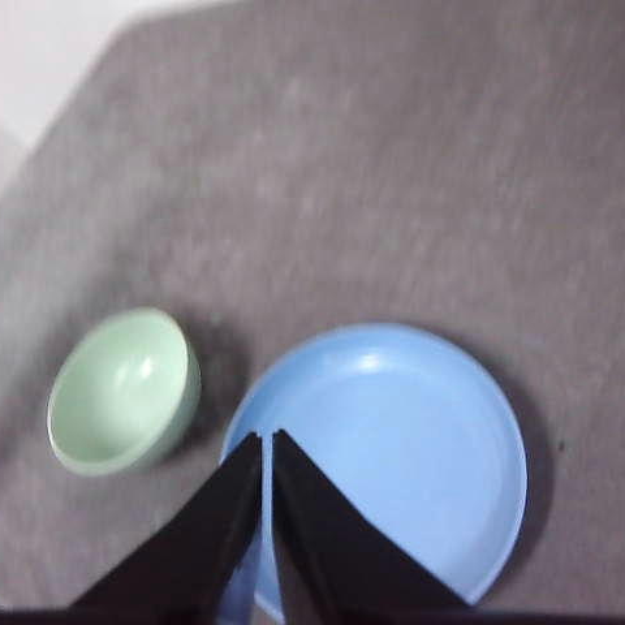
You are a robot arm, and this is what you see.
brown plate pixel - Not in frame
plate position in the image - [384, 458]
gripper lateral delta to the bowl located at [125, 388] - 12.5 cm left
